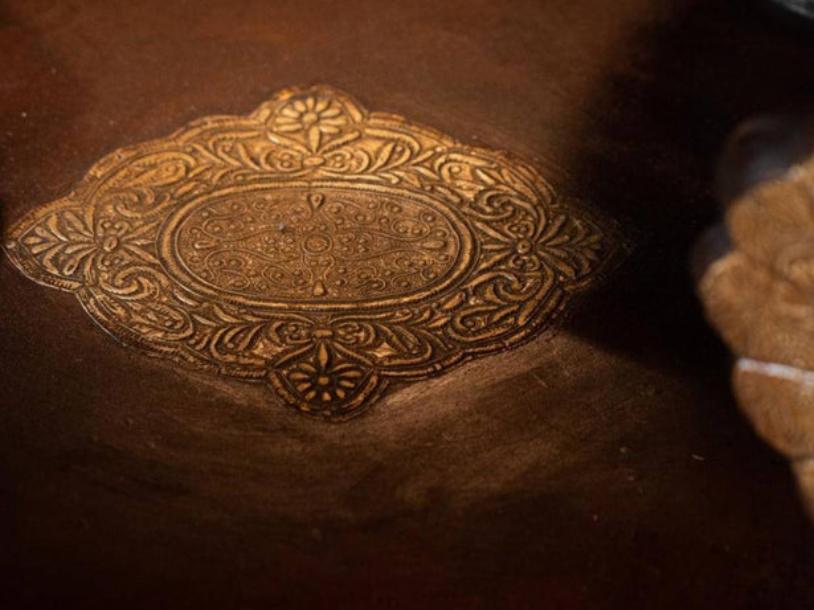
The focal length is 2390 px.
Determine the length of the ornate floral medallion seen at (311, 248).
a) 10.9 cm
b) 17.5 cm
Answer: b
